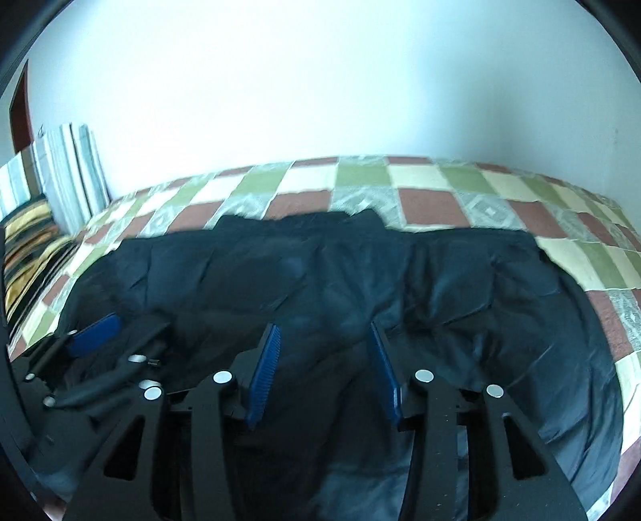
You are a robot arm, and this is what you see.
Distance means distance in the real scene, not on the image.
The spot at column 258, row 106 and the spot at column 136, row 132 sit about 493 mm from each other.
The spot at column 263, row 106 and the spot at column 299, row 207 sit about 354 mm from each other.
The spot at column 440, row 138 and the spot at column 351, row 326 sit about 523 mm from each other.
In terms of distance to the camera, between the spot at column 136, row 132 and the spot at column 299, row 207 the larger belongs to the spot at column 136, row 132.
